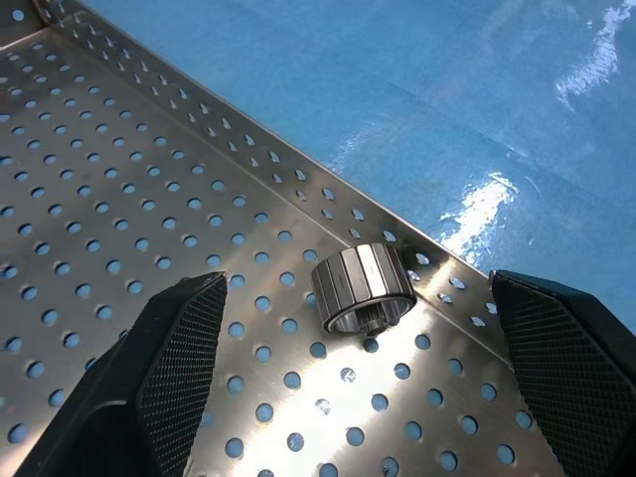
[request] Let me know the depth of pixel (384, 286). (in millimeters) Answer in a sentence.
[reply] Relative to the camera, pixel (384, 286) sits at a depth of 137 millimeters.
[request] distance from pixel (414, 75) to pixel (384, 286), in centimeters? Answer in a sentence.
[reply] The segment joining pixel (414, 75) and pixel (384, 286) has a length of 17 centimeters.
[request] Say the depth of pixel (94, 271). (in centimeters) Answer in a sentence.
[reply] The estimated depth of pixel (94, 271) from the camera is 17 centimeters.
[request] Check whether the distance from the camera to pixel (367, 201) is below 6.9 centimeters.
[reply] No
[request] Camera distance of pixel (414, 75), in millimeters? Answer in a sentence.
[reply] From the lens, pixel (414, 75) is about 251 millimeters away.
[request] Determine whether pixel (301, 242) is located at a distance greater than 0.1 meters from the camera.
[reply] Yes
